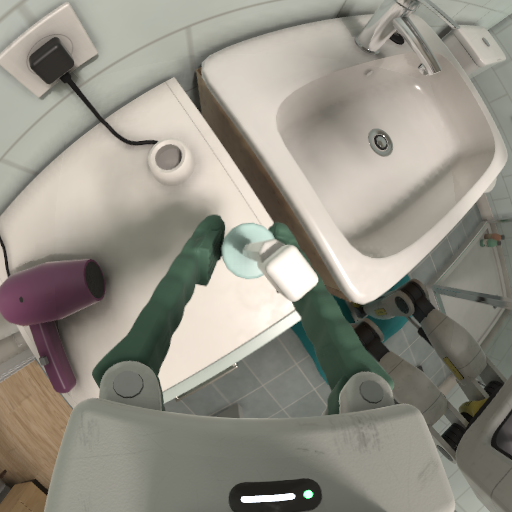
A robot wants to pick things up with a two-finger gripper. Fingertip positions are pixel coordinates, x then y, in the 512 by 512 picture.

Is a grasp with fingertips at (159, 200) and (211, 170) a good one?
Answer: No

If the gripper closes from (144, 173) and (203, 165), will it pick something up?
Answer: Yes

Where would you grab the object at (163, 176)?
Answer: [[148, 180], [198, 149]]

